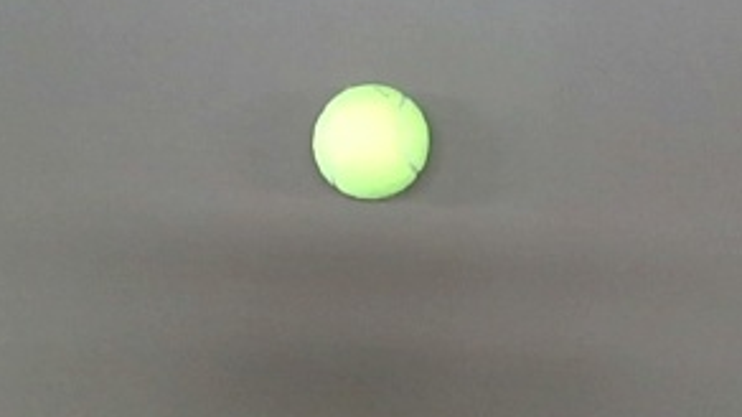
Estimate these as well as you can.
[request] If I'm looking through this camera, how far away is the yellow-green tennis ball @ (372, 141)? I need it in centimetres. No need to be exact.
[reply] ~55 cm.
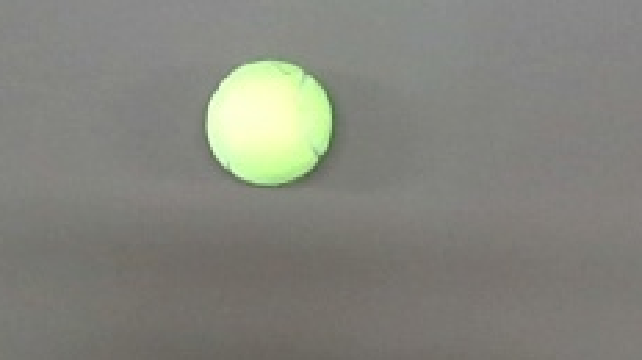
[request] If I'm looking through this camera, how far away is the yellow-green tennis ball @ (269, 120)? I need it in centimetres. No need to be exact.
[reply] ~55 cm.
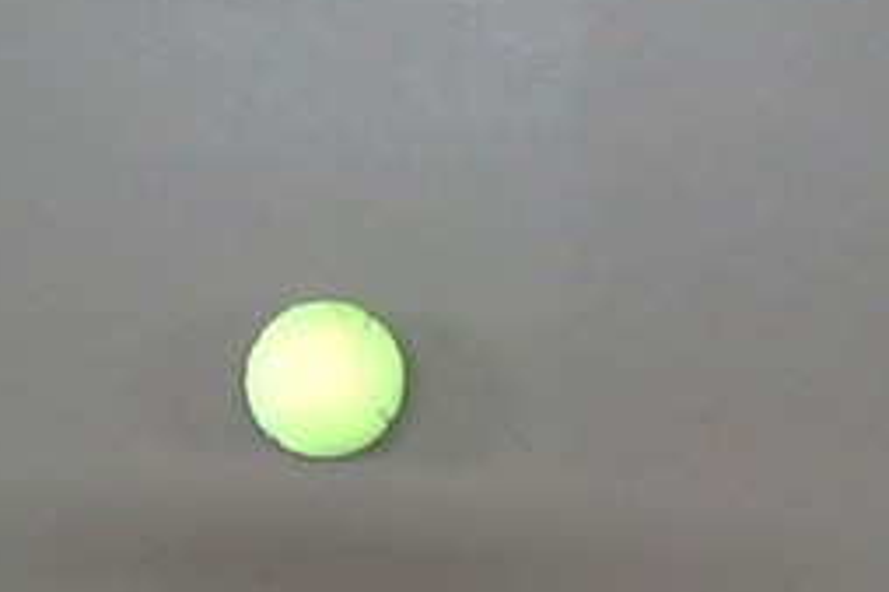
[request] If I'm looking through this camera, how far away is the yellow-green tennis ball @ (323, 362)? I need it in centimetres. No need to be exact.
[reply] ~56 cm.
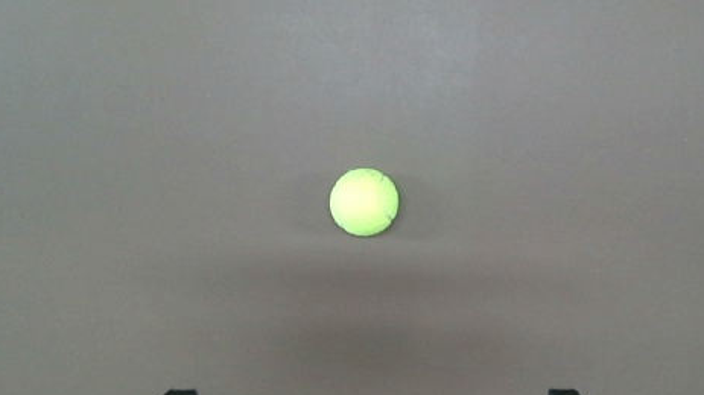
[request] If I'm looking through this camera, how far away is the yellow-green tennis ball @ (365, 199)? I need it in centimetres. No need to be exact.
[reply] ~56 cm.
